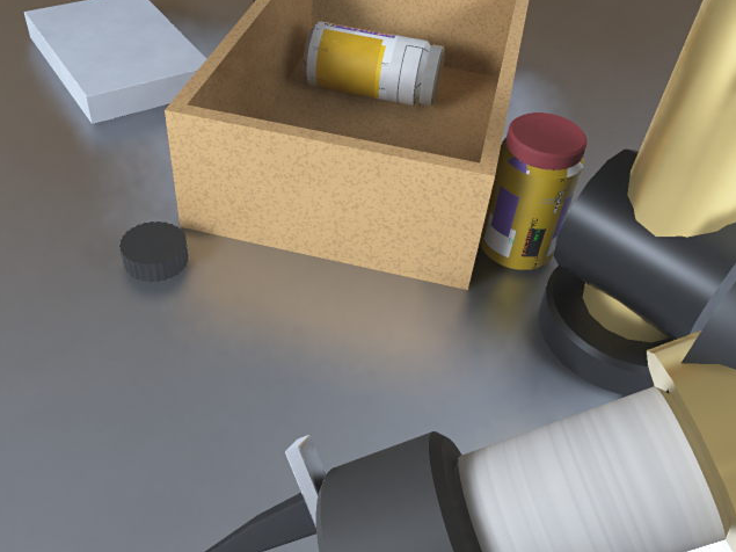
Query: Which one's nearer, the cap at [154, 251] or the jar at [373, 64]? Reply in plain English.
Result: Closer: the cap
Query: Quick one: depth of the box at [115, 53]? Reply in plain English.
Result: 80.6 cm or so.
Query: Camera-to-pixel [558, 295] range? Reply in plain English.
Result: Roughly 58.7 cm from the viewpoint.
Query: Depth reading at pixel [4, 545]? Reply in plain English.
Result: The camera is 44.8 cm from pixel [4, 545].
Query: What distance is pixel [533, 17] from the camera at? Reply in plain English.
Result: 102.2 cm from the camera.
